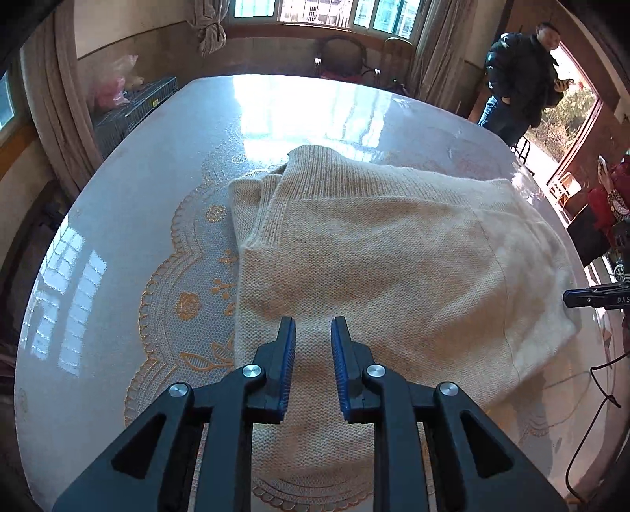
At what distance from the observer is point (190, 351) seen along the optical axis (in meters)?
0.14

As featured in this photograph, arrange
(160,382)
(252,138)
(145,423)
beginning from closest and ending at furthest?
(145,423), (160,382), (252,138)

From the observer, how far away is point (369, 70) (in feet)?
5.04

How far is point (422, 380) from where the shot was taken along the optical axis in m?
0.13

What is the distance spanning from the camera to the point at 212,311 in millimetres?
156

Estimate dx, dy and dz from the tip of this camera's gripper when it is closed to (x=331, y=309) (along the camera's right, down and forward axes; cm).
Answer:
(1.3, -0.8, 1.2)

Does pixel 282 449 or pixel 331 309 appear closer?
pixel 282 449

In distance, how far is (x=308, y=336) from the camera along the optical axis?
131 millimetres

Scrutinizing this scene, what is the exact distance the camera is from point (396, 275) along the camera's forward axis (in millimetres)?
153

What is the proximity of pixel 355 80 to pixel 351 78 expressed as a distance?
4.6cm

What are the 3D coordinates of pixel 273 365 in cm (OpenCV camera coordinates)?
(-1.4, 3.8, 8.4)

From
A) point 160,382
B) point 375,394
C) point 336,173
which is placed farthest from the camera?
point 336,173

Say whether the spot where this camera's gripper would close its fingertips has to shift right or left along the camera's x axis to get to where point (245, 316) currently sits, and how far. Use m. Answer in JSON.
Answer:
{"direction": "left", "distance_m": 0.037}

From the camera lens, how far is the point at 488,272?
0.16m

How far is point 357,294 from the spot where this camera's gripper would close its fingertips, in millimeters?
38

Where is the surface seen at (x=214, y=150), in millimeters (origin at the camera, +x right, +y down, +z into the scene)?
(-114, -136, 250)

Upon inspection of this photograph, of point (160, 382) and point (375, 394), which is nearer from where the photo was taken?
point (375, 394)

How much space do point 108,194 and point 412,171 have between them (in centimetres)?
33.9

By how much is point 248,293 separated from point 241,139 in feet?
0.74

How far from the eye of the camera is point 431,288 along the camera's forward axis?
14.9 cm

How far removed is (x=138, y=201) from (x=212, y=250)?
11.7 centimetres

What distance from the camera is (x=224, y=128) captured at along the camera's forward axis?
0.920ft

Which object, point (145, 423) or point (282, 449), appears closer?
point (145, 423)

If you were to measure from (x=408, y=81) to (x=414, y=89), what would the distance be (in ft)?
0.34

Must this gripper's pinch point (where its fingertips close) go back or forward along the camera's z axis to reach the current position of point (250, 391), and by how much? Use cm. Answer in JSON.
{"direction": "back", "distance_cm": 6.0}

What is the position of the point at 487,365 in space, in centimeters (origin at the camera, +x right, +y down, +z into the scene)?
(13.1, 7.5, 13.1)

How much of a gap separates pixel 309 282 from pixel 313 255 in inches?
0.72
